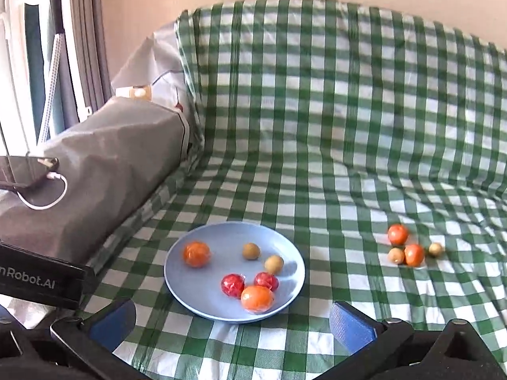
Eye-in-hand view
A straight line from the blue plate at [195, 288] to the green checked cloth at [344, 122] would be 54.0 cm long.
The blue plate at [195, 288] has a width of 19.6 cm.
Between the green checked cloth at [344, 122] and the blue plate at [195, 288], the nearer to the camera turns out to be the blue plate.
